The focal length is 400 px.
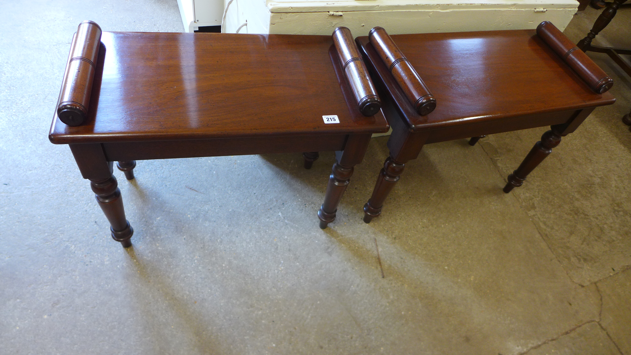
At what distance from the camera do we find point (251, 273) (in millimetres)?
1370

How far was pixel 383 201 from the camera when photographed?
4.67 ft

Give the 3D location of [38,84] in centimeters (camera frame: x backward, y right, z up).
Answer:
(-180, -126, 42)

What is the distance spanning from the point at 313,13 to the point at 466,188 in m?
1.02

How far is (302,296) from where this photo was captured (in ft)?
4.40

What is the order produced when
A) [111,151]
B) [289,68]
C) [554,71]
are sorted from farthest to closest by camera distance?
[554,71] > [289,68] > [111,151]

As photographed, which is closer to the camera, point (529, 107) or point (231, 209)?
point (529, 107)

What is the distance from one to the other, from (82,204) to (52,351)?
1.71ft

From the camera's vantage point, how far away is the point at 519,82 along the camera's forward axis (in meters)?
1.29

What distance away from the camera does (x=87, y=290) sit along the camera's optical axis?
1256mm

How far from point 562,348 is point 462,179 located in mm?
751

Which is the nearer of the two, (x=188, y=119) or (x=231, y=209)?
(x=188, y=119)

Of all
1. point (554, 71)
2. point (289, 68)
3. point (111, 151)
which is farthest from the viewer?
point (554, 71)

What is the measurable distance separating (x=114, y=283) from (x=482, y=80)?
1.35 metres

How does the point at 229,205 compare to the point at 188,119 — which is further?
the point at 229,205

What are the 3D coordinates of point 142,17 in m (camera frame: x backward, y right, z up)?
(-2.28, -0.99, 0.92)

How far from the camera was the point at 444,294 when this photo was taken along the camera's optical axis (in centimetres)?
141

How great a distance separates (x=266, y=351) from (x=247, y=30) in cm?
112

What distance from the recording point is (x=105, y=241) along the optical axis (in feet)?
4.50

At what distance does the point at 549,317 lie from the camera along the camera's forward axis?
4.63 feet

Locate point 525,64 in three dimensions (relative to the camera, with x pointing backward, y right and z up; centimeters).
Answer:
(-137, 72, 39)

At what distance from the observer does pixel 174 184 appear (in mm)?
1572

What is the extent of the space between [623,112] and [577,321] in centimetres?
154
